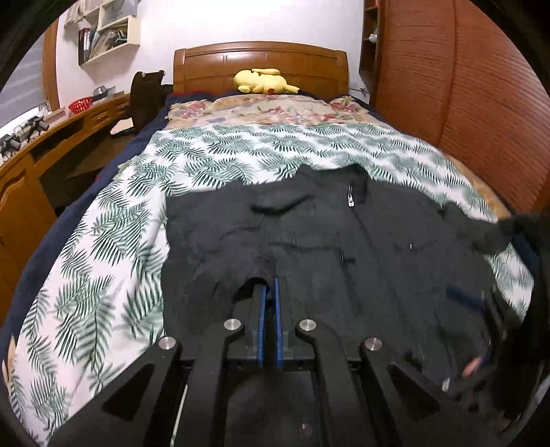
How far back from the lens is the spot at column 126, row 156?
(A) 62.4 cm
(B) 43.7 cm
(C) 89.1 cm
A
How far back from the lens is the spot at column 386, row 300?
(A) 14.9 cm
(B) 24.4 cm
B
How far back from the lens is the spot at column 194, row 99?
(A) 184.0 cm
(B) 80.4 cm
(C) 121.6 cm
C
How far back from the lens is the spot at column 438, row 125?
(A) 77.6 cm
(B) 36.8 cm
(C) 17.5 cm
A
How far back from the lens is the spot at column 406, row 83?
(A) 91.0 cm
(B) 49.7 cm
A
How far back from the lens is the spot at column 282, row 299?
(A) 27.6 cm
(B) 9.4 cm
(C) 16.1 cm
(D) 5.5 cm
B
